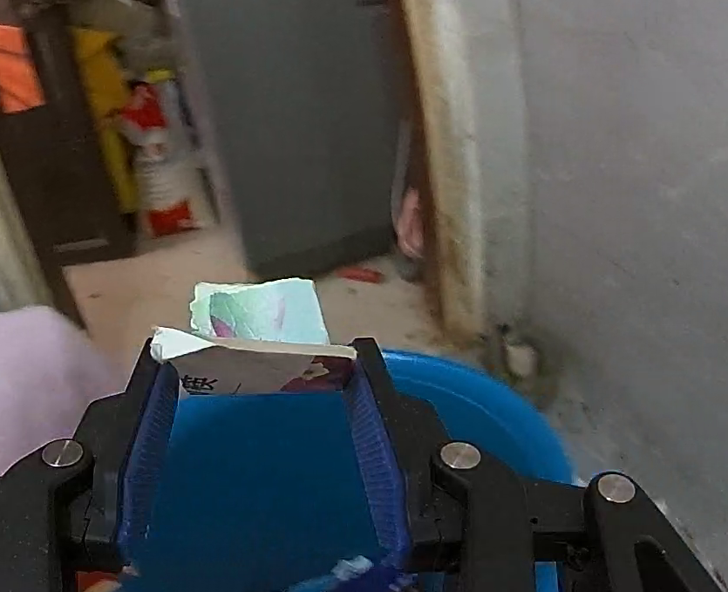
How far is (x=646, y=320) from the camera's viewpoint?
25.28 inches

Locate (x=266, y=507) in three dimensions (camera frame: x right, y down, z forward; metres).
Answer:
(-0.074, 0.180, 0.422)

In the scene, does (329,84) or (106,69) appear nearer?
(329,84)

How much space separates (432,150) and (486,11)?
0.787 feet

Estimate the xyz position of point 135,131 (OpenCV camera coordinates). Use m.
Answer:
(-0.685, -0.494, 1.461)

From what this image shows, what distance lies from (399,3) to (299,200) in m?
0.531

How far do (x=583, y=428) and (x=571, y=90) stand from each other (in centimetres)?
52.0

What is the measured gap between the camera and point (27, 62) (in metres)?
1.172

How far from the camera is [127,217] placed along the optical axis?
156.2 centimetres

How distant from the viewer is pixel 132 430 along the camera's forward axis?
0.276 feet

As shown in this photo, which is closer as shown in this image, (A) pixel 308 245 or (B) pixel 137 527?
(B) pixel 137 527

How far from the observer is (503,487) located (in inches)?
3.11

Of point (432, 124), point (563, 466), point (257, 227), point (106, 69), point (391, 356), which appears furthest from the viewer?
point (106, 69)

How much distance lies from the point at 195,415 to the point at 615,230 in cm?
57.5

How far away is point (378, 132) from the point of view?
1149 mm

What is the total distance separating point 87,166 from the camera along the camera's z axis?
4.492 ft

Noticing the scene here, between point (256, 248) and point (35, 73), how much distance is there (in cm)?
83.1

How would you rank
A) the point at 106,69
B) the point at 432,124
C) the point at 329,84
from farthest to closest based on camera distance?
the point at 106,69 > the point at 329,84 > the point at 432,124

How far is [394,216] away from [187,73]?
60.8 cm

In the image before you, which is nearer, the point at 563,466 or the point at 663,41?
the point at 563,466

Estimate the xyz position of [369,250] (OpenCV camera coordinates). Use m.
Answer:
(0.013, -0.108, 1.296)

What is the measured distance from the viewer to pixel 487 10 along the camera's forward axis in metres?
0.700

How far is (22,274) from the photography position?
71.1 cm
